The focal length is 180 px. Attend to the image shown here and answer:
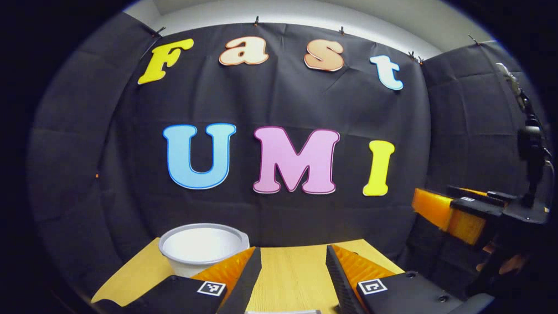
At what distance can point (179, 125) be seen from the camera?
52.0cm

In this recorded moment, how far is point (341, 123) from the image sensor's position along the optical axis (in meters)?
0.559

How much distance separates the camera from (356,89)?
55.0 centimetres

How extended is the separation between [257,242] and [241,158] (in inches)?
14.19

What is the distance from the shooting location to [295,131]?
1.815 ft

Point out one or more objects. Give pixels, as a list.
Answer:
- garbage bin (203, 246)

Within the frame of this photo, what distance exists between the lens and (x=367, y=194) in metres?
0.586

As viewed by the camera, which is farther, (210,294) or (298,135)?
(298,135)

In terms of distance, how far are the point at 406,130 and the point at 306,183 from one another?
1.521 ft

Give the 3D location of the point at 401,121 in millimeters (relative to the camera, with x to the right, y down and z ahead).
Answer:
(471, -174, 558)

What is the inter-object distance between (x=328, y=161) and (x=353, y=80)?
361mm

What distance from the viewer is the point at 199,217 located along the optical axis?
1.831 ft

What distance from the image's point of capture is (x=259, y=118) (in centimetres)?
54.4

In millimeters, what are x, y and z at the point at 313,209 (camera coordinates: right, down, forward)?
(118, 201, 572)

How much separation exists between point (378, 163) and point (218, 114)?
582 millimetres

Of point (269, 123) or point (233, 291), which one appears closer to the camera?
point (233, 291)

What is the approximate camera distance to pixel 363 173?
1.883 ft
